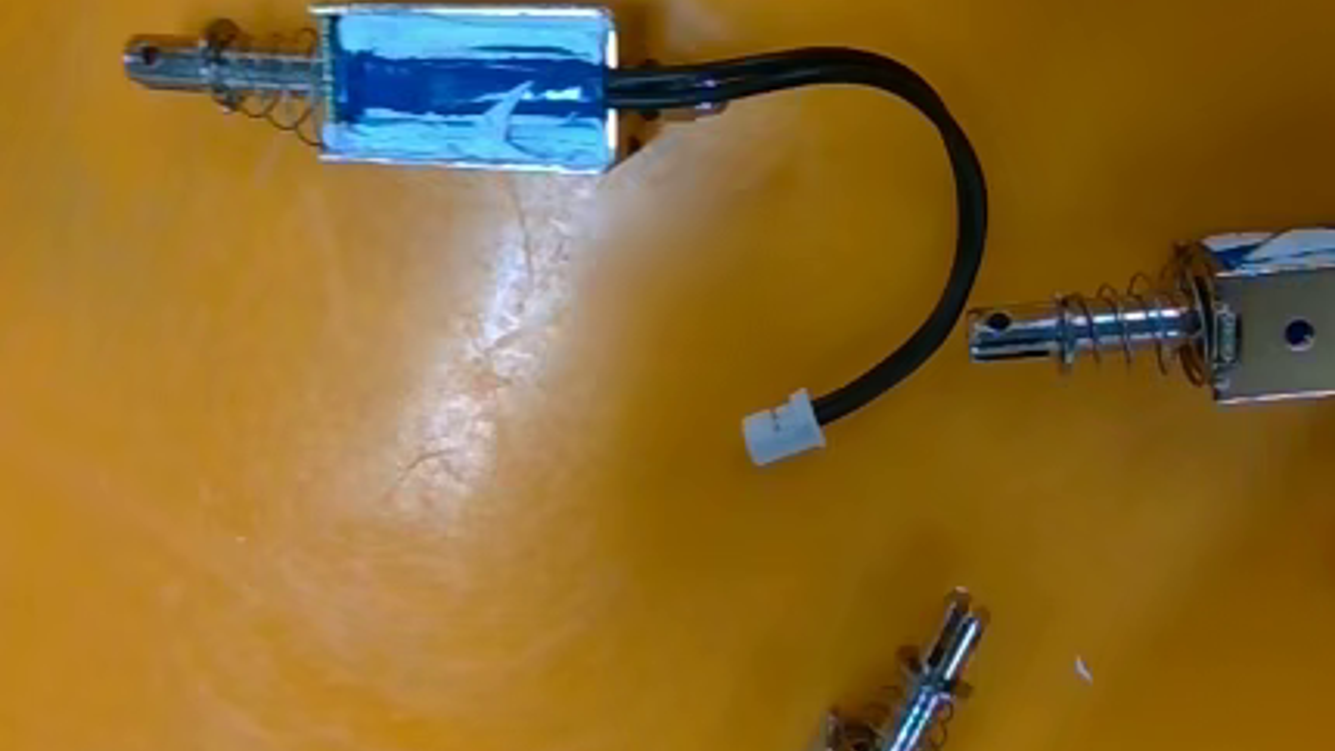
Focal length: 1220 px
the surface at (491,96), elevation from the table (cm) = 1.6
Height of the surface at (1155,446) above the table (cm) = 0.0
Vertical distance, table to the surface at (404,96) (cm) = 1.5
